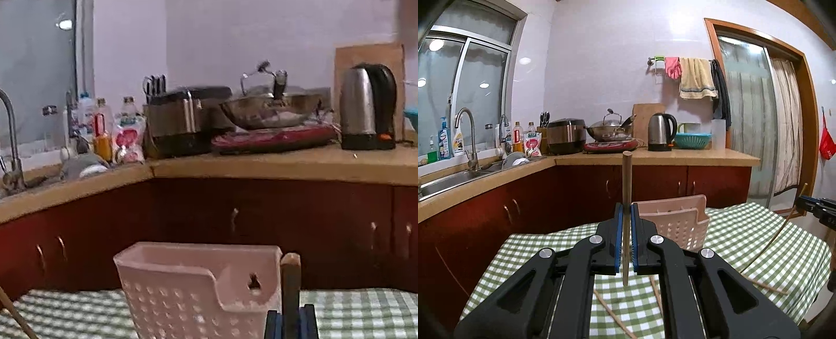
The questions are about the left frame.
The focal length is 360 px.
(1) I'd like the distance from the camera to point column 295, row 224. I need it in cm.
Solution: 77.9 centimeters.
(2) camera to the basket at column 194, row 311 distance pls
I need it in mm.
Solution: 344 millimeters.
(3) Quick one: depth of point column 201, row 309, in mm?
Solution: 339 millimeters.
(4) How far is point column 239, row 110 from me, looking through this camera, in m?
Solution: 1.079 meters.
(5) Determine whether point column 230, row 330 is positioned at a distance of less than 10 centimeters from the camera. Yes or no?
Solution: No.
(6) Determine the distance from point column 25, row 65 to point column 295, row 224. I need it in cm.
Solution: 147.8 centimeters.
